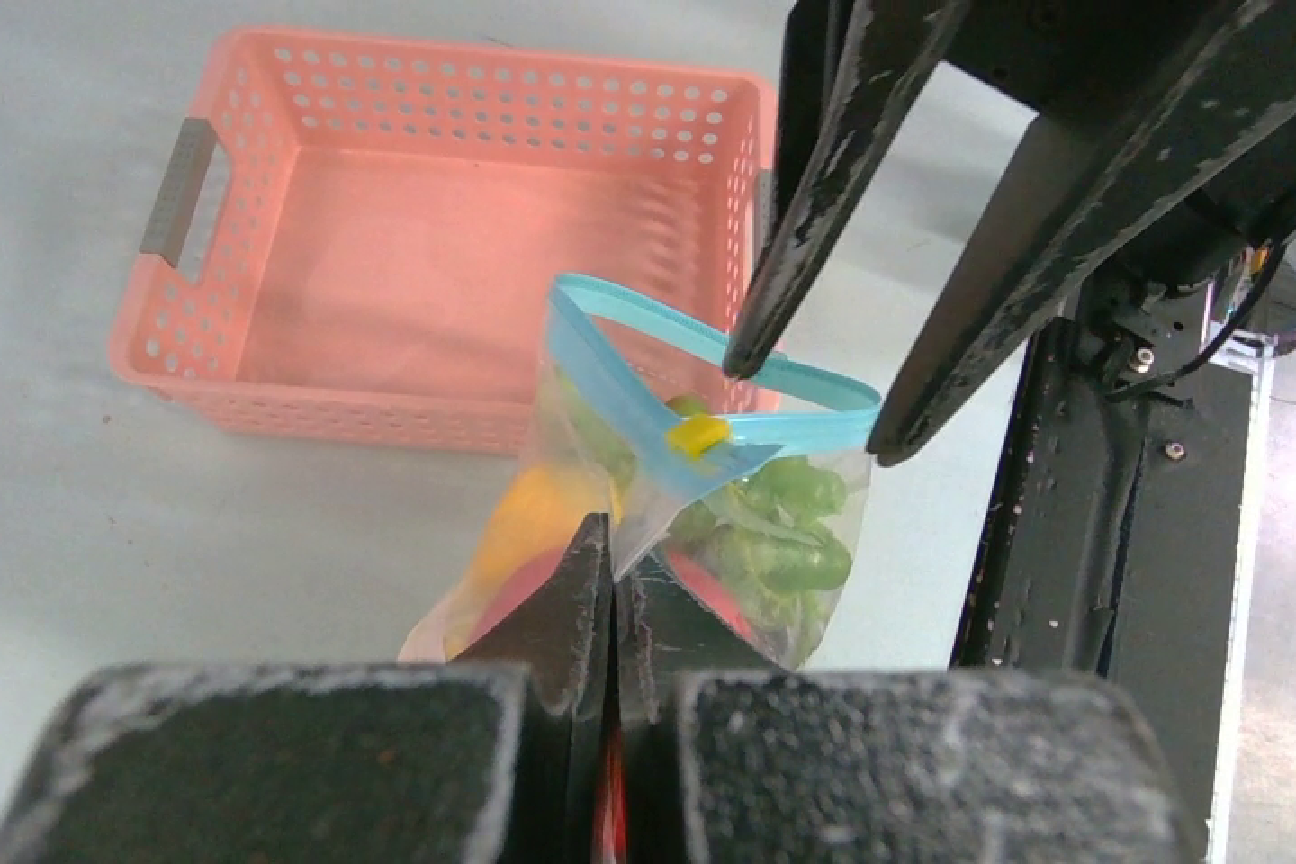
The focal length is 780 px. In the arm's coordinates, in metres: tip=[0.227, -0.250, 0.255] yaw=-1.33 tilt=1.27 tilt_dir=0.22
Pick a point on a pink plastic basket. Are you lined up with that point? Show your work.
Pink plastic basket: at (454, 171)
Where the gripper would land if lowered vertically: (602, 668)
Gap right in the image ≈ -0.092 m
Gap up in the image ≈ 0.292 m
Image right, in the arm's axes = (cos(yaw), sin(yaw)) = (cos(-1.33), sin(-1.33)) = (0.238, -0.971)
Image up, in the arm's axes = (-sin(yaw), cos(yaw)) = (0.971, 0.238)
Move = gap right * image right + gap up * image up = -0.092 * (0.238, -0.971) + 0.292 * (0.971, 0.238) = (0.262, 0.159) m
Target = tip + move = (0.227, -0.250) + (0.262, 0.159) = (0.489, -0.091) m
Distance to move = sqrt(0.262^2 + 0.159^2) = 0.306 m
Lined up (within 0.02 m)? 0.306 >= 0.02, so no
